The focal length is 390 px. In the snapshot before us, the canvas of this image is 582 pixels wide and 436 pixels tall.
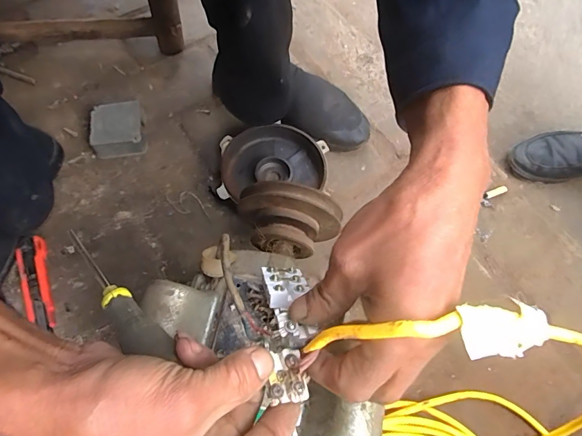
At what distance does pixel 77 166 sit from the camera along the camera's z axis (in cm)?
55.7

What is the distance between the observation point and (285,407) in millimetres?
239

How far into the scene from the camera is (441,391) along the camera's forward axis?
475 millimetres

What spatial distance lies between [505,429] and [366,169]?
36.9cm

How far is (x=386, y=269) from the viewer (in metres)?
0.205

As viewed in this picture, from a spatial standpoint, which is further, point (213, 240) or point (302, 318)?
point (213, 240)

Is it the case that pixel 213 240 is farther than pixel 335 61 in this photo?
No

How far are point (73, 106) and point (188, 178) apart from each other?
0.783 feet

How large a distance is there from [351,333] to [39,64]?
0.715 m

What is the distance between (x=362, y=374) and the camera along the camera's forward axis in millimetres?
210

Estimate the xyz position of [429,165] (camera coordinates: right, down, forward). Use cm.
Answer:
(7.3, -2.8, 21.2)

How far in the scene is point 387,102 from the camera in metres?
0.659

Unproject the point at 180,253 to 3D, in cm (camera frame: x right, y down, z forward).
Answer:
(-15.0, 4.8, 51.1)

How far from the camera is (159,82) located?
0.635 metres

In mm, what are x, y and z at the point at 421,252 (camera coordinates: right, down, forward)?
(65, 17, 202)

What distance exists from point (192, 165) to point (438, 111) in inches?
16.44

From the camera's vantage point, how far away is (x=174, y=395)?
0.580 feet

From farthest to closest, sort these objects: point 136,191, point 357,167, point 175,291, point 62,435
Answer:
point 357,167
point 136,191
point 175,291
point 62,435

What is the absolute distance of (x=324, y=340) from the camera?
22.1cm

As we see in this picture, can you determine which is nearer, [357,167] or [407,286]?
[407,286]

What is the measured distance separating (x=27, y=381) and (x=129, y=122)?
450mm

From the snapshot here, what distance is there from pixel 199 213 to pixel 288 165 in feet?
0.478

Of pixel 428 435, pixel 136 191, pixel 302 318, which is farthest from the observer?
pixel 136 191
